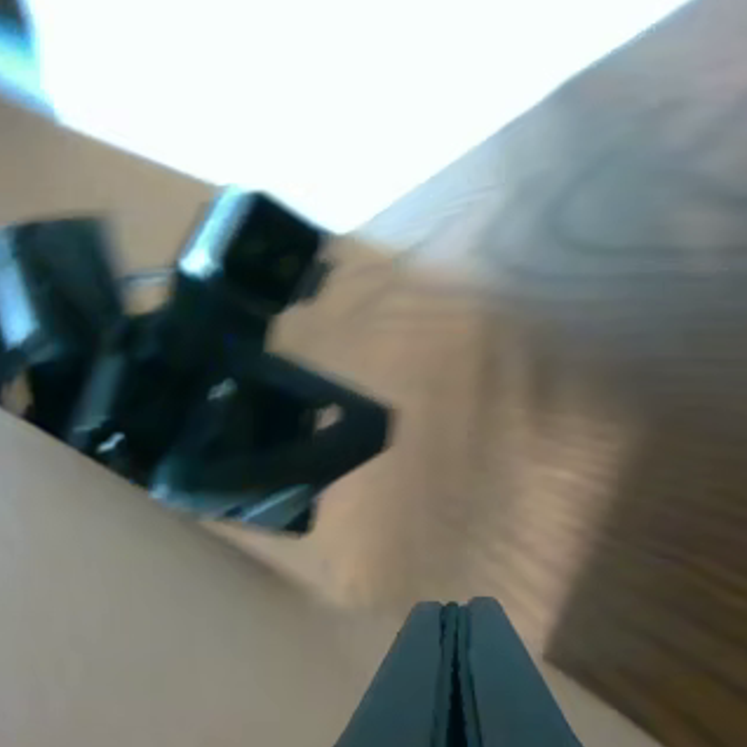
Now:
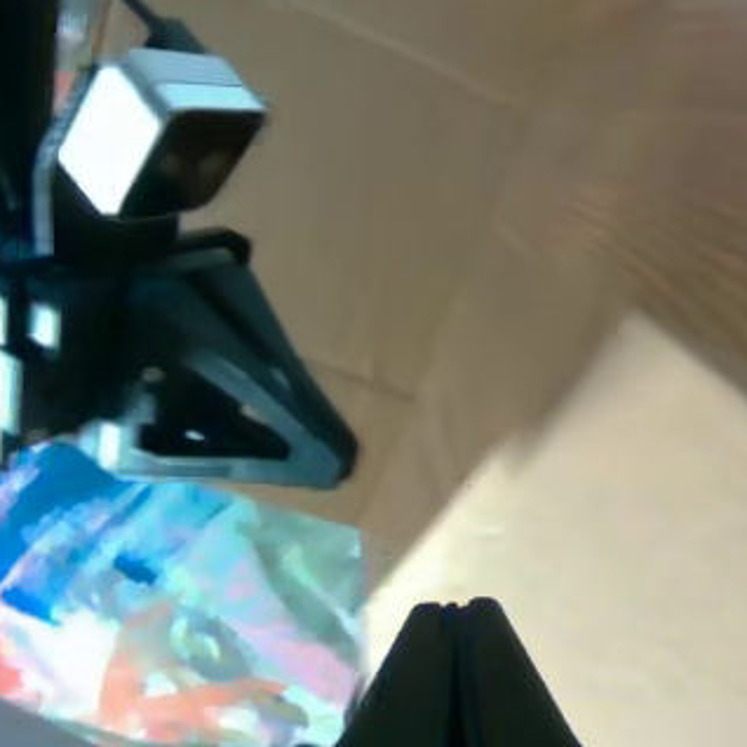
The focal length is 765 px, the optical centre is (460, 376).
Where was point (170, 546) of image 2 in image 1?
out of view
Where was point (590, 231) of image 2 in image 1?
[355, 498]
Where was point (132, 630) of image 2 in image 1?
out of view
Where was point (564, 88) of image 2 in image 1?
[331, 366]
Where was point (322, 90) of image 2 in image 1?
hidden
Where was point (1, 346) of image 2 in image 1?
moved
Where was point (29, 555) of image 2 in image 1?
out of view
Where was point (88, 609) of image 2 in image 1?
out of view
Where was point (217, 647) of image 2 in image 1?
out of view
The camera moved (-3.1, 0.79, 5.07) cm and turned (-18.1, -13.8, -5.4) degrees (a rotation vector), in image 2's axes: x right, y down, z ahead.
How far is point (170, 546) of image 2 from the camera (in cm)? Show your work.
Match in image 1: out of view, so can't triangulate
Depth ~ 117.8 cm
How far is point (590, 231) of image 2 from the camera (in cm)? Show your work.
Match in image 1: (355, 498)
Lens distortion: small
With the camera's turn undone = (355, 498) rotated by (18.1, 13.8, 5.4) degrees = (542, 252)
Parallax in x = 542 - 590 = -48 px
Pixels from centre = 542 - 460 = 82 px
Depth = (focal length * move right - pixels from centre * move ahead) / parallax = (765 * (-3.1) - 82 * 5.07) / (-48) = (-2371.5 - 415.74) / (-48) = -2787.24 / (-48) = 58.1 cm
